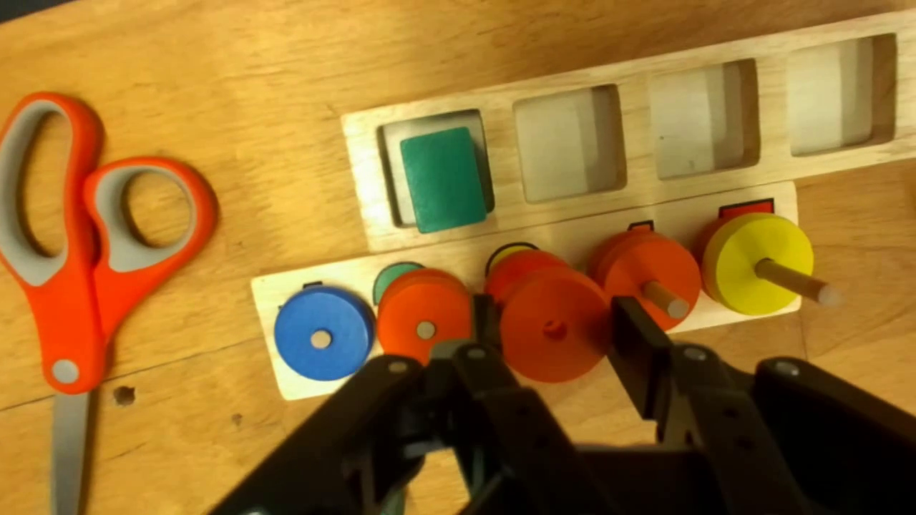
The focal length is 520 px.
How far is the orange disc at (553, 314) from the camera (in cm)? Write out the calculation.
Real size ≈ 3.6 cm
Edge pixels: (544, 269), (568, 380)
Size in pixels = √((568 - 544)² + (380 - 269)²) = 114 px
Distance = focal length · real size / size in pixels = 520 · 3.6 / 114 = 16.4 cm
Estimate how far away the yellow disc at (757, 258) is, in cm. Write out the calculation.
Real size ≈ 3.7 cm
Edge pixels: (727, 308), (784, 217)
Size in pixels = √((784 - 727)² + (308 - 217)²) = 107 px
Distance = focal length · real size / size in pixels = 520 · 3.7 / 107 = 18.0 cm
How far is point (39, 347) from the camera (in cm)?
21.4
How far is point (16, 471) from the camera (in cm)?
23.7
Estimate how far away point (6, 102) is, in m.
0.202
